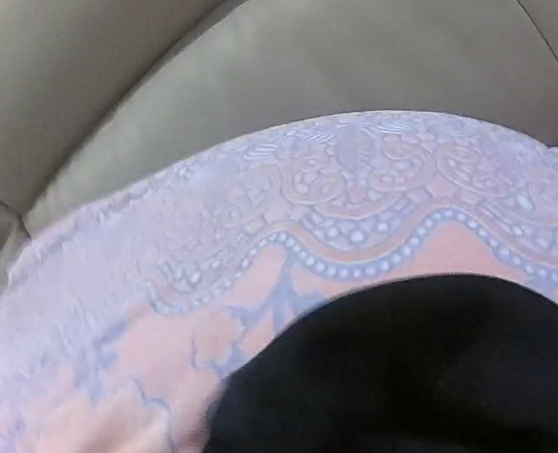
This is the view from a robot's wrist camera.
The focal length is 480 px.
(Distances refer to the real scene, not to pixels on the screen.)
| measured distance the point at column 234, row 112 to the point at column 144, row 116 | 4.0 inches |
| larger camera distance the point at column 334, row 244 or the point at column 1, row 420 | The point at column 1, row 420 |
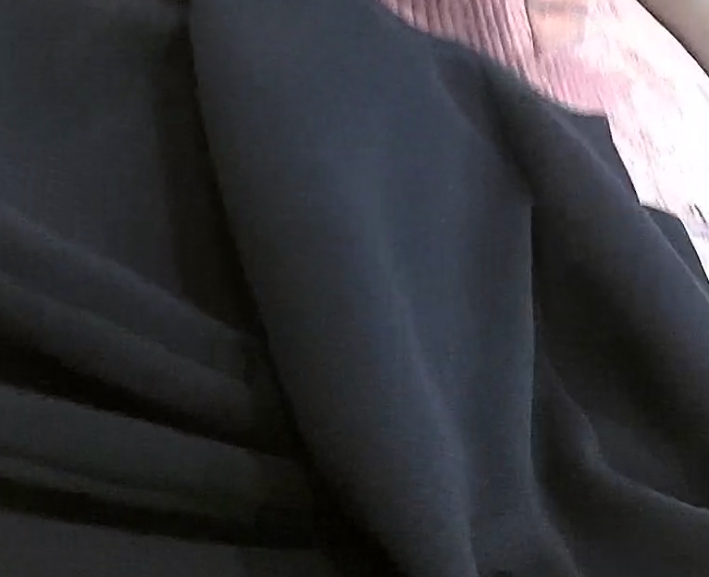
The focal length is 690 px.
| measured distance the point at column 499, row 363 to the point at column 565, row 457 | 1.2 inches |
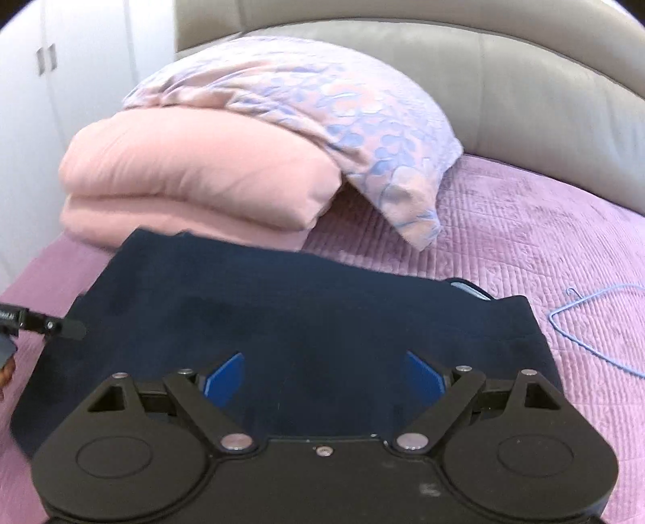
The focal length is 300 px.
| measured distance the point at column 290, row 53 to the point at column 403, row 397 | 18.8 inches |
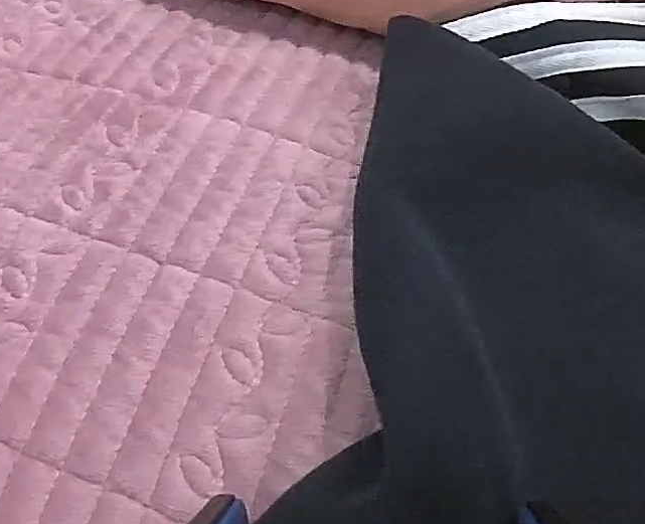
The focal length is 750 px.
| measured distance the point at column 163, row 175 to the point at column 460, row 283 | 4.0 inches |
